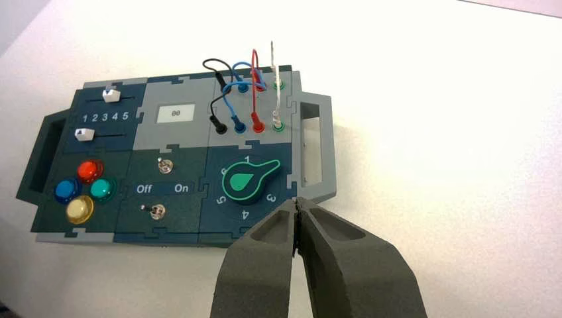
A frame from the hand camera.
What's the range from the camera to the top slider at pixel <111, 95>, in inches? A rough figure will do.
The top slider at pixel <111, 95> is at a depth of 14 in.
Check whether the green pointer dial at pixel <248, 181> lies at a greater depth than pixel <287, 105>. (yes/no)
No.
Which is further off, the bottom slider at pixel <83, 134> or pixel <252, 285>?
Of the bottom slider at pixel <83, 134> and pixel <252, 285>, the camera is farther from the bottom slider at pixel <83, 134>.
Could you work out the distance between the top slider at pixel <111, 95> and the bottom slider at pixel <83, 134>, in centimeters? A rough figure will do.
Measured point to point, the top slider at pixel <111, 95> and the bottom slider at pixel <83, 134> are 6 cm apart.
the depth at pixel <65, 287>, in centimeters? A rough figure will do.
The distance between the lens and pixel <65, 287> is 38 cm.
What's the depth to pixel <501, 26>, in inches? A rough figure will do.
From the viewpoint of this photo, pixel <501, 26> is 16 in away.
